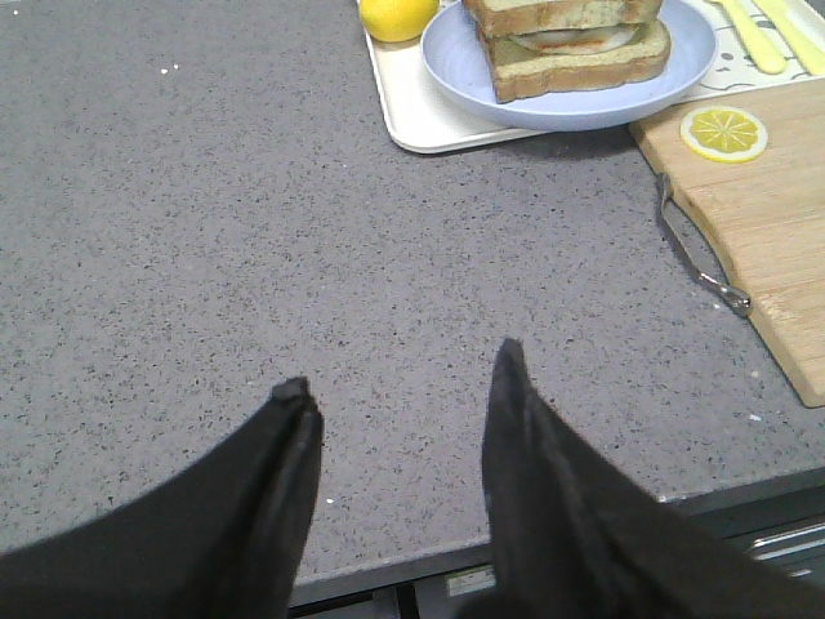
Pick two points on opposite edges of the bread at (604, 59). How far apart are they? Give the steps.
Real size: about 13.0 cm
Edges: (490, 65), (667, 56)
Size in the image = sqrt((667 - 490)^2 + (65 - 56)^2) = 177 px
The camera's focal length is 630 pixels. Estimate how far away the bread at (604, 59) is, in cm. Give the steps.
Depth = focal length * real size / size in the image = 630 * 13.0 / 177 = 46.3 cm
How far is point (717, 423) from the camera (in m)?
0.334
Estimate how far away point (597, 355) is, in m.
0.365
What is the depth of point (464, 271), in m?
0.410
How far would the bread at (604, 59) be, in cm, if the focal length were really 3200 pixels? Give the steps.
Depth = focal length * real size / size in the image = 3200 * 13.0 / 177 = 235.0 cm
